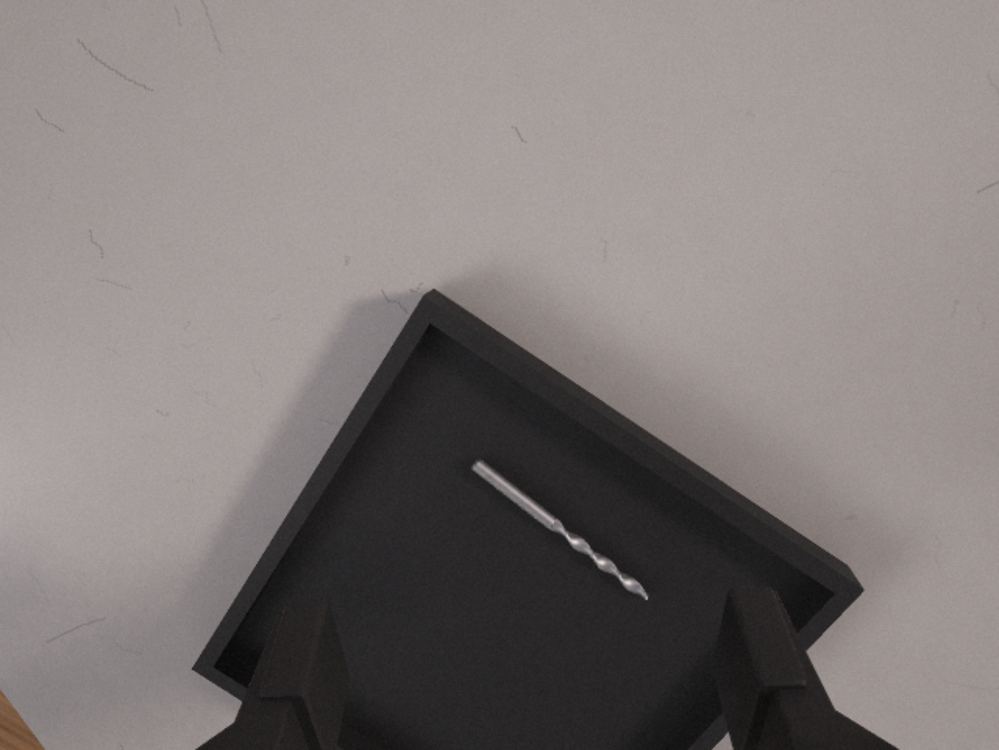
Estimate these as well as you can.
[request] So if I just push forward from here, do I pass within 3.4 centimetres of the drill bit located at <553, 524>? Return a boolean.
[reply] true
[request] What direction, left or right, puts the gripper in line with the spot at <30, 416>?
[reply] left
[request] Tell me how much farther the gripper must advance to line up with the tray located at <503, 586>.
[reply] 3.9 centimetres
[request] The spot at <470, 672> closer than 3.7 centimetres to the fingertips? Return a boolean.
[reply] false
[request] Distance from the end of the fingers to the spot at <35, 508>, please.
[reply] 14.7 centimetres
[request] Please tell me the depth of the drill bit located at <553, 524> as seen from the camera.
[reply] 17.1 centimetres
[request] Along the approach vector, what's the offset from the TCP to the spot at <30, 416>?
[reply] 6.9 centimetres
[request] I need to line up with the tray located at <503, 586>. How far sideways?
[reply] left: 0.4 centimetres
